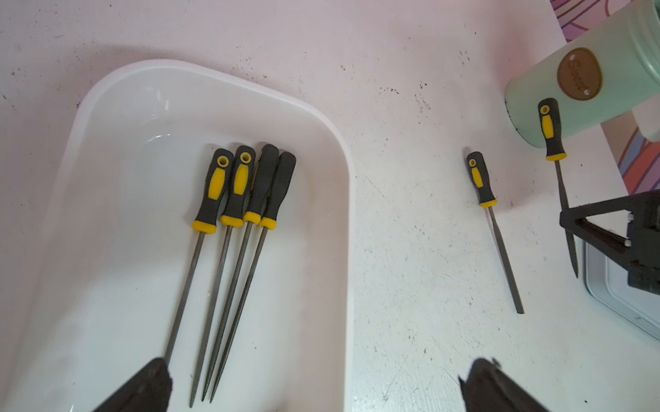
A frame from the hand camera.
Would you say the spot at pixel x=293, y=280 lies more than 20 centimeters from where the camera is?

yes

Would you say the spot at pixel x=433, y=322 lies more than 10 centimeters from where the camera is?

yes

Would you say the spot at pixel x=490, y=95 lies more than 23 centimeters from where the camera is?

yes

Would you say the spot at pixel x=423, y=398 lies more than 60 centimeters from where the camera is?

no

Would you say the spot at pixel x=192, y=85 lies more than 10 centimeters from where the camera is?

yes

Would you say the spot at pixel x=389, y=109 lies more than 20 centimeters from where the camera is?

yes

